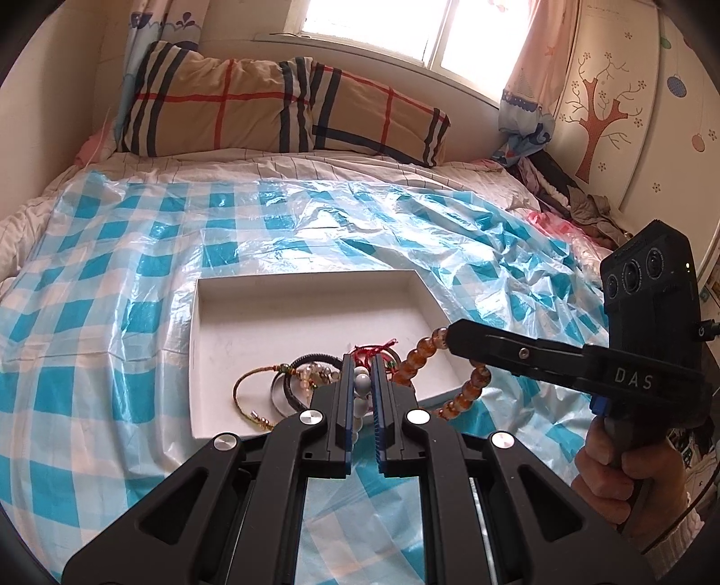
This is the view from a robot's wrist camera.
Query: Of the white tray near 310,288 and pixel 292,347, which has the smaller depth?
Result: pixel 292,347
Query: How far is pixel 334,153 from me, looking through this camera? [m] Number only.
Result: 0.825
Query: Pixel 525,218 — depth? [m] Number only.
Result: 0.860
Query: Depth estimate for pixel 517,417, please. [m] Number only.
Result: 0.265
